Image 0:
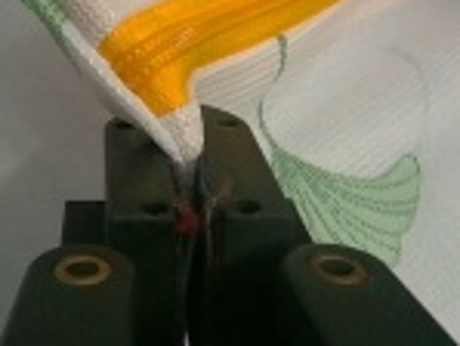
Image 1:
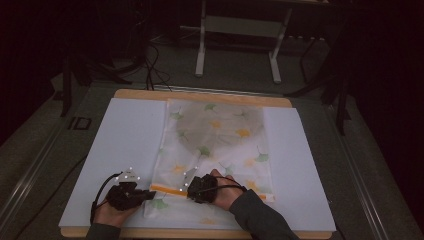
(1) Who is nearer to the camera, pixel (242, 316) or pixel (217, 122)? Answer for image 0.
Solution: Of pixel (242, 316) and pixel (217, 122), the shallower in depth is pixel (242, 316).
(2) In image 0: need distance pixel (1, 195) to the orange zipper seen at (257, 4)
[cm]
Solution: The actual distance between pixel (1, 195) and the orange zipper seen at (257, 4) is close to 8.1cm.
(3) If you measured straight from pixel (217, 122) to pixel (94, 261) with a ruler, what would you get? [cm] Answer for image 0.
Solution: The straight-line distance between pixel (217, 122) and pixel (94, 261) is 4.1cm.
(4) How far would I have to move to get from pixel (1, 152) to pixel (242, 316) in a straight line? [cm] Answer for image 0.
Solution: Straight-line distance, pixel (1, 152) to pixel (242, 316): 6.0cm.
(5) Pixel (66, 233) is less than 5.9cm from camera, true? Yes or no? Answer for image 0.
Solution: no
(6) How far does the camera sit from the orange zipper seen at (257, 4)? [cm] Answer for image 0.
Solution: The camera is separated from the orange zipper seen at (257, 4) by 16.4cm.
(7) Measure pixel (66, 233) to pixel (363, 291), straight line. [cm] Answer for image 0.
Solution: The vector from pixel (66, 233) to pixel (363, 291) has a length of 3.8cm.
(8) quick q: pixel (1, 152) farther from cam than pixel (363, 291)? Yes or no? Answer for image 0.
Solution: yes
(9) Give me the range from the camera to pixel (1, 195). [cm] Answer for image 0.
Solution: From where the picture was taken, pixel (1, 195) is about 11.5cm away.
